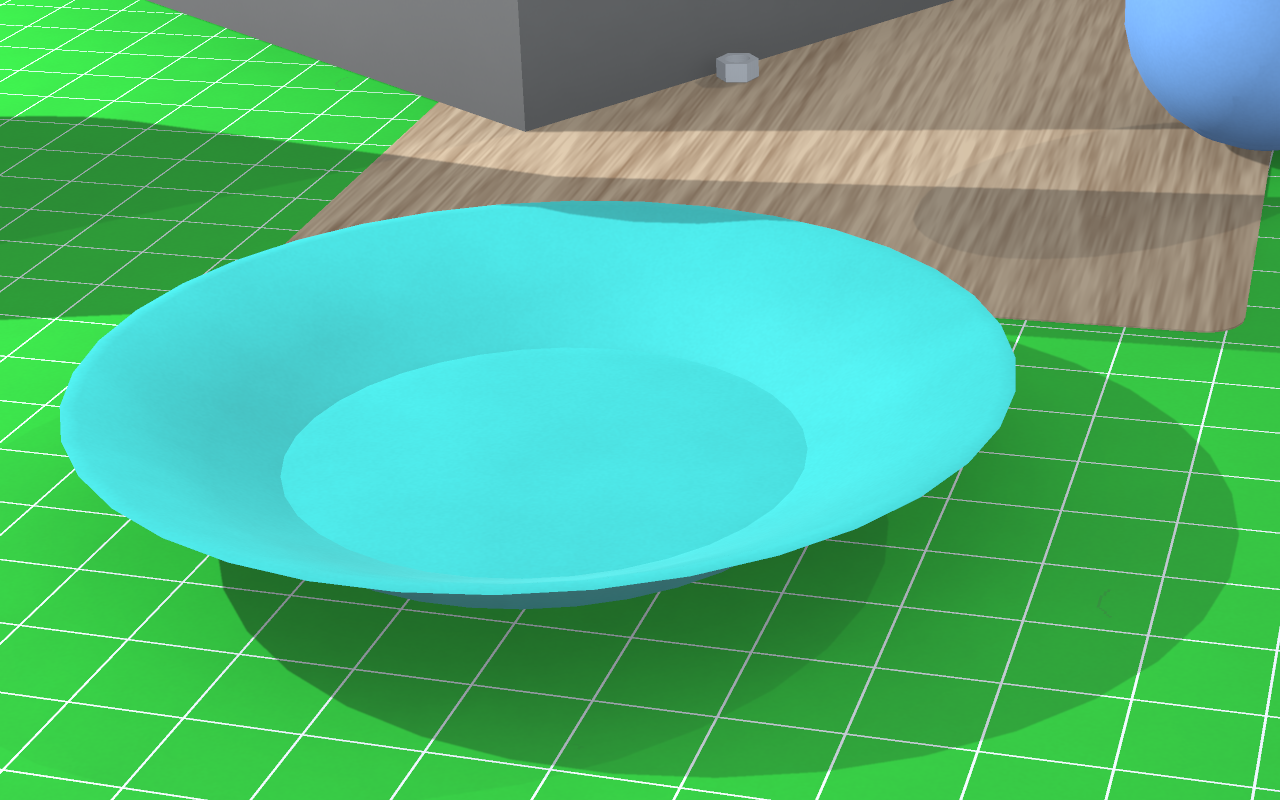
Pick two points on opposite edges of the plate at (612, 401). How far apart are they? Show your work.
Real span ≈ 16.3 cm
Edges: (61, 429), (1014, 381)
Span in the image = √((1014 − 61)² + (429 − 381)²) = 954 px
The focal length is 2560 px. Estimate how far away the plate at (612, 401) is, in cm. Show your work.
Distance from the camera = focal length × real span ÷ span in the image = 2560 × 16.3 ÷ 954 = 43.7 cm
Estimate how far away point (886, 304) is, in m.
0.484
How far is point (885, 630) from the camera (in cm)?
40.6
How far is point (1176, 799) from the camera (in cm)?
36.0
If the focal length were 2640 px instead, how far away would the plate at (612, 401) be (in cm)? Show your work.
Distance from the camera = focal length × real span ÷ span in the image = 2640 × 16.3 ÷ 954 = 45.1 cm
